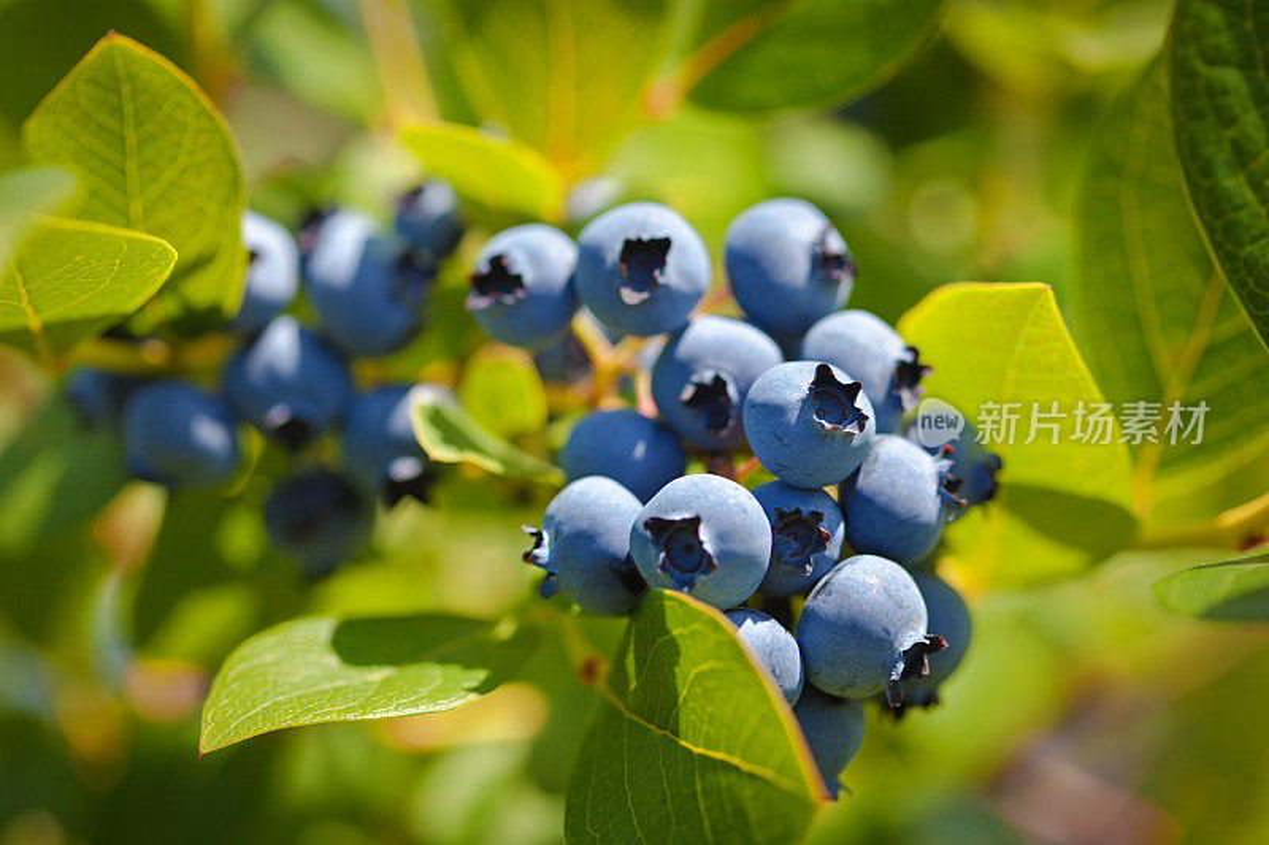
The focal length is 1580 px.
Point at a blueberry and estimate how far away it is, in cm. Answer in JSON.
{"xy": [865, 630], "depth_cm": 16.2}
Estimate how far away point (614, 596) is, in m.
0.170
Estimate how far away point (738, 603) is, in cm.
16.4
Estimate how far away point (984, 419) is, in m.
0.187
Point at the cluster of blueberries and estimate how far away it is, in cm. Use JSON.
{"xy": [782, 432], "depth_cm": 16.4}
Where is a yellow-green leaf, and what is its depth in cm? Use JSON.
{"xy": [149, 168], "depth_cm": 18.0}
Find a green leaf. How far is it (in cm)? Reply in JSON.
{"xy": [359, 672], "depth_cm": 17.8}
